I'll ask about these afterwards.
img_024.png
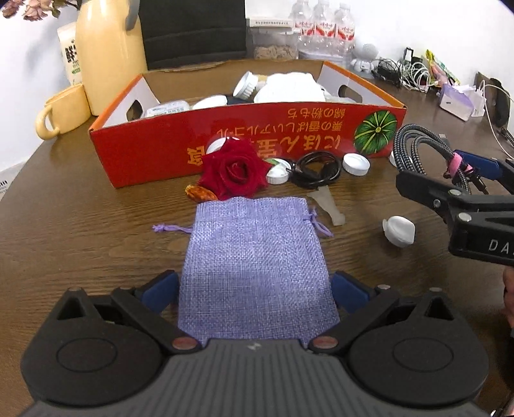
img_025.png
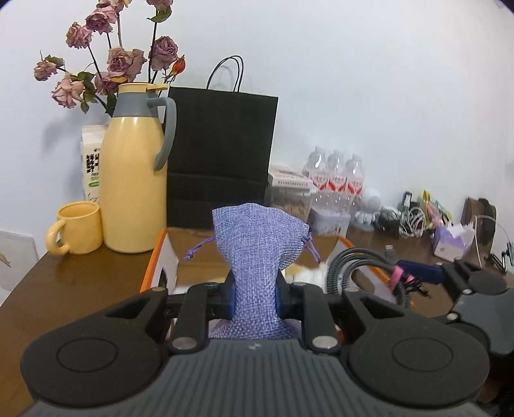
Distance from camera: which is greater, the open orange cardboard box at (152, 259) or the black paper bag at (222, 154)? The black paper bag, I'd say.
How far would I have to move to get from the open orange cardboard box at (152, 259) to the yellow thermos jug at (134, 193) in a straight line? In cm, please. Roughly 15.8 centimetres in a straight line.
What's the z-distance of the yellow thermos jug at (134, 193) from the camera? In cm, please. Somewhere near 38.5 centimetres.
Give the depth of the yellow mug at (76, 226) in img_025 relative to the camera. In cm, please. The camera is 35.4 centimetres from the yellow mug at (76, 226) in img_025.
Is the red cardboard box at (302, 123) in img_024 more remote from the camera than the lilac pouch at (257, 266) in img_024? yes
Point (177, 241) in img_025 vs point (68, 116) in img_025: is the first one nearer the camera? yes
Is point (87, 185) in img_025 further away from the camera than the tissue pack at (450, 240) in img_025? no
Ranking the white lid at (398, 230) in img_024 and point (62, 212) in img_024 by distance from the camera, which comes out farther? Point (62, 212) in img_024 lies farther out.
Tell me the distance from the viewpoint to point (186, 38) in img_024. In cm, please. It's 42.5 centimetres away.
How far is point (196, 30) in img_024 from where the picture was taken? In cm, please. 41.6 centimetres, roughly.
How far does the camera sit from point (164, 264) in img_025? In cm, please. The depth is 32.7 centimetres.
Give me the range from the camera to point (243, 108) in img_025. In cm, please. I'd say 50.5 centimetres.
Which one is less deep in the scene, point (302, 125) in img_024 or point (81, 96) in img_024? Point (302, 125) in img_024 is closest.
